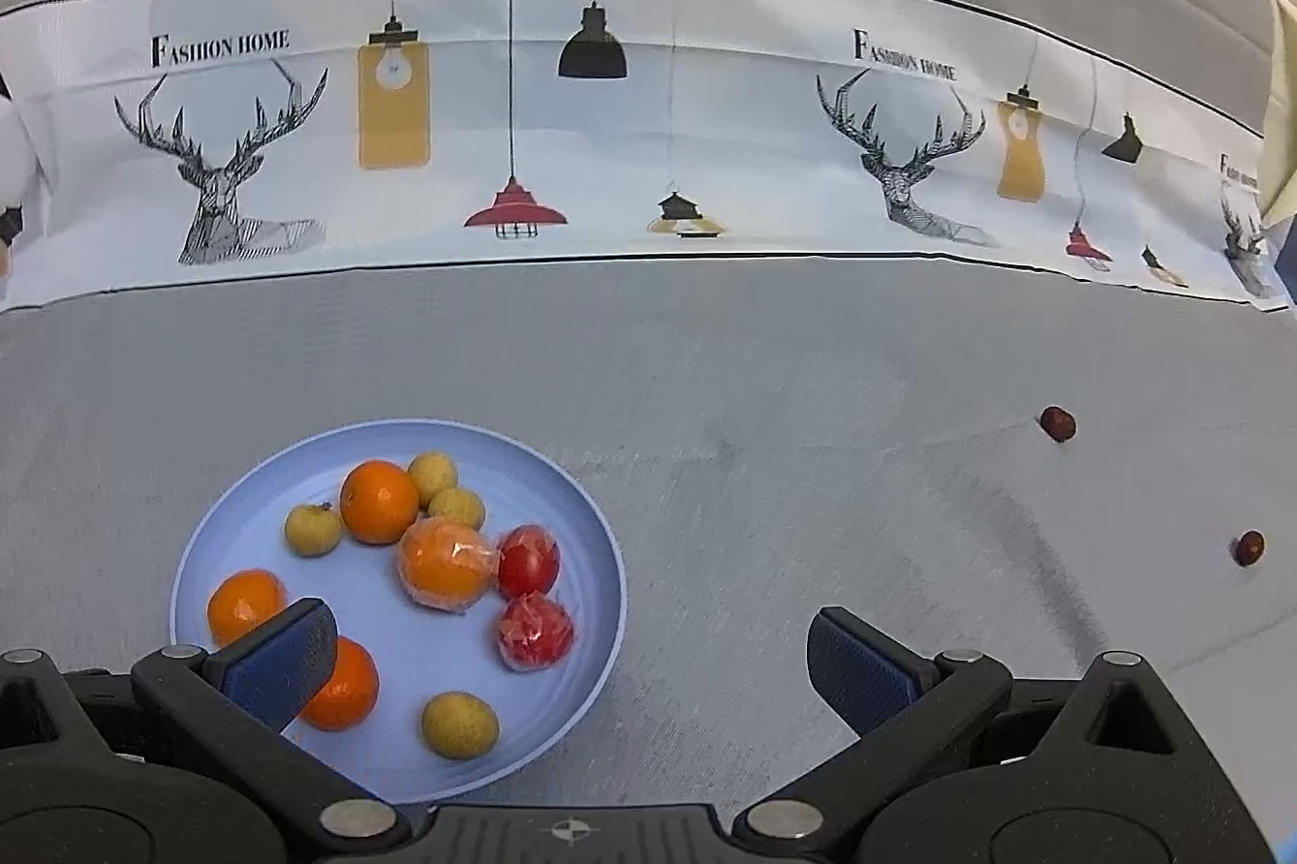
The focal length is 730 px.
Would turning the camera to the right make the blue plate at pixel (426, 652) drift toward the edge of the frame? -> yes
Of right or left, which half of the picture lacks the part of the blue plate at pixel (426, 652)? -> right
